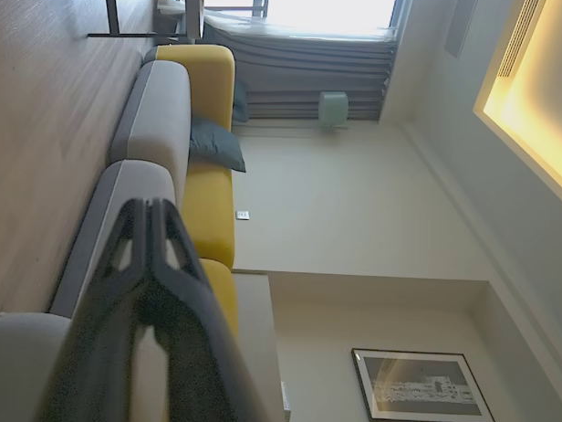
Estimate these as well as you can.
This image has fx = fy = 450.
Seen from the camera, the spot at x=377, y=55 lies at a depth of 3.82 metres.
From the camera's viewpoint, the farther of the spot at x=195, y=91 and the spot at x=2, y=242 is the spot at x=195, y=91.
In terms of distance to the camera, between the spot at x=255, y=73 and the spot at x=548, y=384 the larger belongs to the spot at x=255, y=73.
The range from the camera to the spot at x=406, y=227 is 3.19 metres.
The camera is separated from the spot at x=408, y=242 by 3.08 metres.
